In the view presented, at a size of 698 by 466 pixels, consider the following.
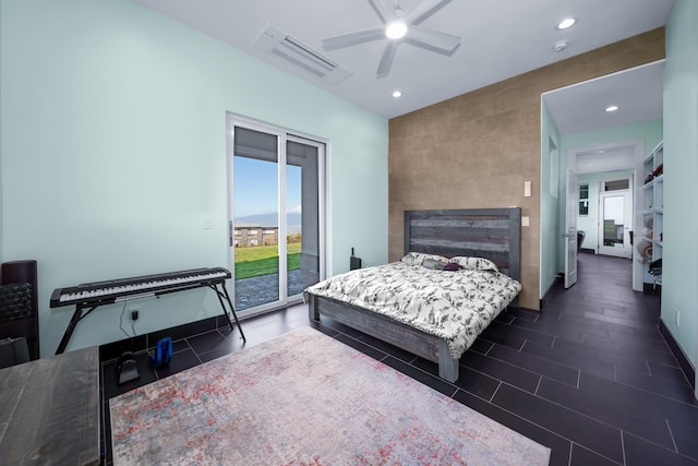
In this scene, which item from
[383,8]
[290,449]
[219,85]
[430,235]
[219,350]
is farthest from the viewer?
[430,235]

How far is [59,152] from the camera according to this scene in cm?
211

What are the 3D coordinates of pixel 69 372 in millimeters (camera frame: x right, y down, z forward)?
(-974, 486, 950)

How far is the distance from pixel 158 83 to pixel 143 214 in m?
1.23

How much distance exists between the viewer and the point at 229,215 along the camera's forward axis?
312 centimetres

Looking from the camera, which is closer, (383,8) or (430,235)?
(383,8)

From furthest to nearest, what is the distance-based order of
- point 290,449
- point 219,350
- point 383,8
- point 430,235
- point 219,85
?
point 430,235 → point 219,85 → point 219,350 → point 383,8 → point 290,449

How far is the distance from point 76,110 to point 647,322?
5.83 m

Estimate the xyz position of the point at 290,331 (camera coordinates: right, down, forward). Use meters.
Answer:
(-0.62, 1.04, 2.89)

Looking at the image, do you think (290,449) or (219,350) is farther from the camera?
(219,350)

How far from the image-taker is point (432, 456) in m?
1.37

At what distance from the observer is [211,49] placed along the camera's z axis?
287 cm

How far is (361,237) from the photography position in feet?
15.1

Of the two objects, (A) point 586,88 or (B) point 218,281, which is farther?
(A) point 586,88

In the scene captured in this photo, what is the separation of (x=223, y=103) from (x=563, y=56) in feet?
12.8

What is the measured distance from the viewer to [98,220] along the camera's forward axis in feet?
7.46

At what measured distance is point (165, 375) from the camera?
2080 mm

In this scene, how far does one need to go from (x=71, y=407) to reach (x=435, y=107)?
4899mm

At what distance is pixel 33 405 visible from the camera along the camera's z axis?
2.56 feet

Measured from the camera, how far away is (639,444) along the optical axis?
1.43 meters

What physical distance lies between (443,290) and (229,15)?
329 centimetres

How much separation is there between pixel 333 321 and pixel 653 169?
484 centimetres

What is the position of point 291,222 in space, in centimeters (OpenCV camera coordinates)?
(-80, -15, 380)
